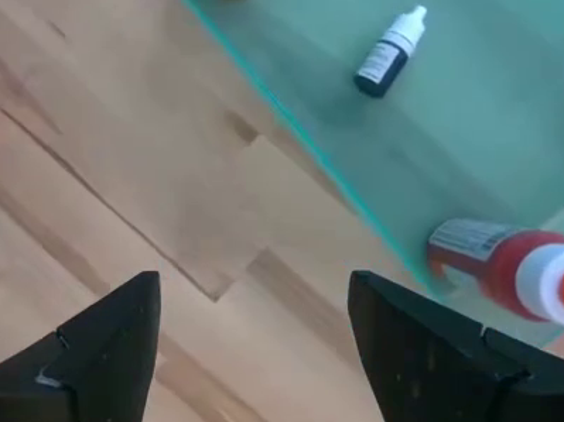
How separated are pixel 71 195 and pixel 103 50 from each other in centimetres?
8.5

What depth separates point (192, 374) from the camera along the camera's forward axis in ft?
0.85

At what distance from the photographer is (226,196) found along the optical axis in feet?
0.84

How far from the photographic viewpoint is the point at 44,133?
0.818 feet

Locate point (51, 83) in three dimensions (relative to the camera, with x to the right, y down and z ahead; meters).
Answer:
(-0.132, -0.073, 0.249)

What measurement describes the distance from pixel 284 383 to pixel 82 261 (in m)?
0.14

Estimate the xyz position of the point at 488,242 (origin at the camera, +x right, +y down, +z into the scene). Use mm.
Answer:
(83, 13, 199)

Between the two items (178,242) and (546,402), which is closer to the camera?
(546,402)

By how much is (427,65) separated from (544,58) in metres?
0.06

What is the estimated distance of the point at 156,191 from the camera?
25.4 centimetres

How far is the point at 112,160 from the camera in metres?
0.25

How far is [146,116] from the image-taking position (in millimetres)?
252

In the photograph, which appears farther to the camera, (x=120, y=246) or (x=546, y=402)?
(x=120, y=246)

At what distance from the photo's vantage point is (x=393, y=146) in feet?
0.85

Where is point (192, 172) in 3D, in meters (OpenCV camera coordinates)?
(-0.051, -0.021, 0.255)

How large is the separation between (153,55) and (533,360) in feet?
0.78

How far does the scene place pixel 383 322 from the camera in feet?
0.32

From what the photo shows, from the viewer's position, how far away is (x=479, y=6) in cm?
25.9

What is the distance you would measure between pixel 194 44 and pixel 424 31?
124mm

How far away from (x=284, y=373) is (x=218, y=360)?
38 millimetres

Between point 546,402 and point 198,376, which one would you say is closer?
point 546,402
